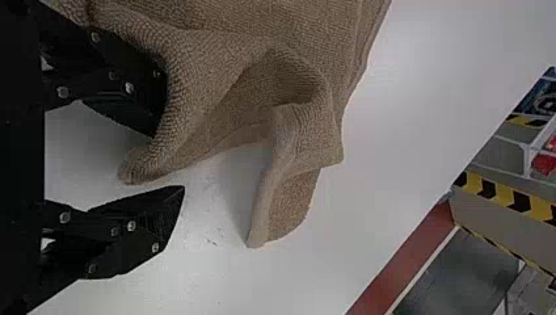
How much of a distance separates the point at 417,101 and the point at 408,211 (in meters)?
0.163

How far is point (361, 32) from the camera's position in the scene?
0.783 ft

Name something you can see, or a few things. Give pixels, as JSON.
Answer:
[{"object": "towel", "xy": [215, 85]}]

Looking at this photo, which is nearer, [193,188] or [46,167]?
[46,167]

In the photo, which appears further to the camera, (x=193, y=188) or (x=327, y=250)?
(x=327, y=250)

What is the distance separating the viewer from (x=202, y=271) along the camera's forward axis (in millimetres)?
244

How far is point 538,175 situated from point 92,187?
2303mm

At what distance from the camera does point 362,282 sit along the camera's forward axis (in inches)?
15.75

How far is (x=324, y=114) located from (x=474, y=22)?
27.3 cm

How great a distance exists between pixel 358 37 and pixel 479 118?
0.988 ft

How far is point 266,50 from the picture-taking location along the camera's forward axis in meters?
0.182

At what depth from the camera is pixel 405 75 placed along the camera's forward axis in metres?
0.301

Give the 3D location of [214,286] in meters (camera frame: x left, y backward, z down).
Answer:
(0.062, -0.258, 0.119)

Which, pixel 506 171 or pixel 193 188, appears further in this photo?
pixel 506 171

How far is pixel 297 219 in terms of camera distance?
0.268m

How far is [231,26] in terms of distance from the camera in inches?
7.34

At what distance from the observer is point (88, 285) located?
0.196m

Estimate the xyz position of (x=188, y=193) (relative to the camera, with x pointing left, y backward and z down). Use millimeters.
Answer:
(71, -213, 28)
